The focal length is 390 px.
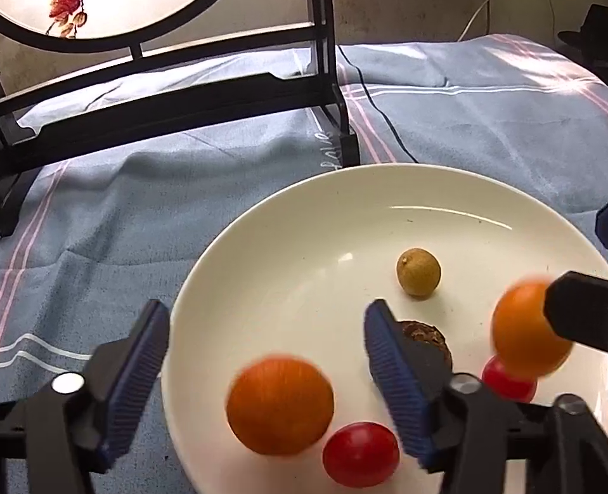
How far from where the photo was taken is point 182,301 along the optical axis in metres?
0.193

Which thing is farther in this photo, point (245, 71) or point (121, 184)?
point (245, 71)

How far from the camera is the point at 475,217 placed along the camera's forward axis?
0.251 metres

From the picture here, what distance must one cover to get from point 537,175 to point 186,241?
0.308 m

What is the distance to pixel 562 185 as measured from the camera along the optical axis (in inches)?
11.57

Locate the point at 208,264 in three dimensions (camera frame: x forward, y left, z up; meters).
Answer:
(0.212, 0.053, -0.010)

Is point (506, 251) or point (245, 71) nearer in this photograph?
point (506, 251)

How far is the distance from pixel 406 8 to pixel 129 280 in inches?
40.67

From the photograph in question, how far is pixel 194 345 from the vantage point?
0.185 meters

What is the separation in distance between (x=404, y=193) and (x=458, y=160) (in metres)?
0.101

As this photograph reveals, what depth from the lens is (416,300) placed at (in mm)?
220

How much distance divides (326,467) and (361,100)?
0.380 m

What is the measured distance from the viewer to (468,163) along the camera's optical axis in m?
0.322

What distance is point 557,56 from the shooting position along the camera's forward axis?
48.3 cm

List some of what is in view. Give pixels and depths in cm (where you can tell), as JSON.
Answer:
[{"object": "brown fruit", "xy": [430, 337]}, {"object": "tan longan", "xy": [417, 273], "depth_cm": 21.0}, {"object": "black cable", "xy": [381, 117]}, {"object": "blurred orange", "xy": [281, 404], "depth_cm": 13.9}, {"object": "red cherry tomato", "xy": [359, 453], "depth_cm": 13.8}]

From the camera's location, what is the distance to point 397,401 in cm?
9.1

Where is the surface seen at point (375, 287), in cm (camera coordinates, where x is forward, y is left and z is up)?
(22.9, -4.2, -2.4)

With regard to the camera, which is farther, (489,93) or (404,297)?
(489,93)
